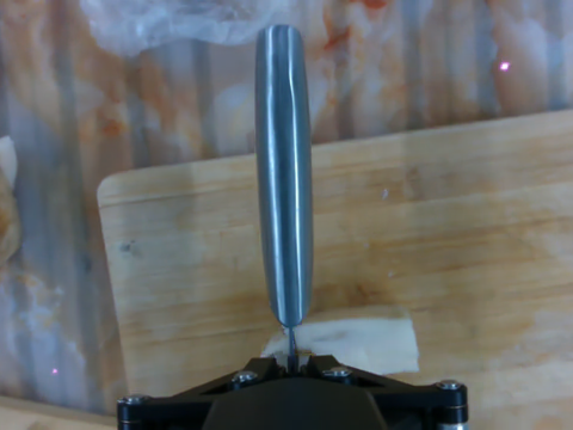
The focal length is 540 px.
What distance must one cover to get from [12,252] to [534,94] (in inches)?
12.35

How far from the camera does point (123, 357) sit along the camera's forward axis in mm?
322

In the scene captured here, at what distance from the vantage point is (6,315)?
32.5cm

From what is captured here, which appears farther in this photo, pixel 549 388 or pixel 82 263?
pixel 82 263

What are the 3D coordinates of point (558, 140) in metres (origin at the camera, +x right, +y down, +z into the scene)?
(0.147, -0.040, 0.291)

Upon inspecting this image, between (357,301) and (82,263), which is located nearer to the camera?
(357,301)

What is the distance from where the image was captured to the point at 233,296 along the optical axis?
0.30 metres

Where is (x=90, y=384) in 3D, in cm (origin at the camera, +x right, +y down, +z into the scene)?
(-11.7, 10.1, 32.4)

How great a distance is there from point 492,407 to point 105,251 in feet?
0.78

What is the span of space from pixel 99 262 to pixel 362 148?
16.7 cm

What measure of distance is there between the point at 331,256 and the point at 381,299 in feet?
0.12

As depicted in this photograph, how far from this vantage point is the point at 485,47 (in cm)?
30.7

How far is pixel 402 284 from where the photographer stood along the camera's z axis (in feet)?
0.97

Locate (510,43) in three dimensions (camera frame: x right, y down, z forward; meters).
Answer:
(0.127, -0.097, 0.306)

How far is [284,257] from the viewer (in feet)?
0.54

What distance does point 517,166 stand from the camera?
0.960ft

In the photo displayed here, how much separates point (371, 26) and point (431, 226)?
0.12m

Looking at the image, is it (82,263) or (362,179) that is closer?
(362,179)

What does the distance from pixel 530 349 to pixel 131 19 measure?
0.28 metres

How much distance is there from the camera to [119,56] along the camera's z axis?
1.037 ft

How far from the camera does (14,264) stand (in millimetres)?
323
